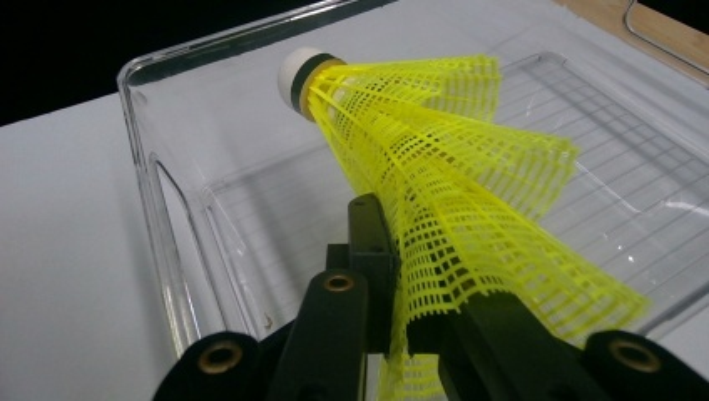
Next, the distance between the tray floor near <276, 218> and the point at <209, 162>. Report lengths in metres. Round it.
approx. 0.06 metres
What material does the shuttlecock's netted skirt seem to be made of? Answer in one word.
Plastic
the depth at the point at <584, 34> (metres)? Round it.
approx. 0.27 metres
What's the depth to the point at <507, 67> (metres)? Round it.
approx. 0.25 metres
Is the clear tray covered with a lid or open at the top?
Open at the top
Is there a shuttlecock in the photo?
Yes, there is.
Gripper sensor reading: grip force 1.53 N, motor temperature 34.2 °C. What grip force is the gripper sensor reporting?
1.53 N
